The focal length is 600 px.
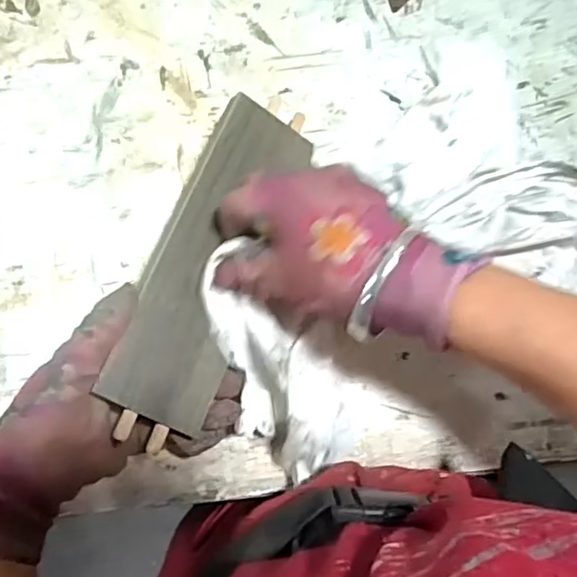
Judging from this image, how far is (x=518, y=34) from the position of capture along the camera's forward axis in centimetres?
44.5

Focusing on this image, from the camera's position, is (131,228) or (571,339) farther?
(131,228)

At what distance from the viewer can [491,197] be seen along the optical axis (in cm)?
37.1

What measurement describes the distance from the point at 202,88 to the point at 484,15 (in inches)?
8.46

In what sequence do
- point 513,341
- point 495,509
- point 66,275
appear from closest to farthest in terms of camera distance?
point 495,509, point 513,341, point 66,275

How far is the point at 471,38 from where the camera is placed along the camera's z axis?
0.440 meters

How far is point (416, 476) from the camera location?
35.5 cm

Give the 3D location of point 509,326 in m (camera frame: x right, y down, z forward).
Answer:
(0.095, 0.016, 0.265)

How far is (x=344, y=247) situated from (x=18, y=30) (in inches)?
11.59

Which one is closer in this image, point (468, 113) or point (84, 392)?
point (84, 392)

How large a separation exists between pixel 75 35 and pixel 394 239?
0.281 metres

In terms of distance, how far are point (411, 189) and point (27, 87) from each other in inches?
10.61

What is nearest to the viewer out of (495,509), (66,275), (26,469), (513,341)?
(495,509)

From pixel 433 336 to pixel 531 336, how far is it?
0.135ft

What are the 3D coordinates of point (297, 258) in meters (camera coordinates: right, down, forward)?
(0.004, -0.015, 0.298)

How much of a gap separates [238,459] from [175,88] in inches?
10.07

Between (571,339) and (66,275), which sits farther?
(66,275)

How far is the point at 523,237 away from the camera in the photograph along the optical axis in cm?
39.4

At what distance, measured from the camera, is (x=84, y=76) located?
1.334 feet

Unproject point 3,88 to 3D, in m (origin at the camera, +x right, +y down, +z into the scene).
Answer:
(-0.197, -0.138, 0.400)

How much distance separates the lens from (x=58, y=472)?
31.0cm

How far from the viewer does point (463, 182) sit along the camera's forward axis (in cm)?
36.2

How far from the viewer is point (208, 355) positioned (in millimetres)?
343
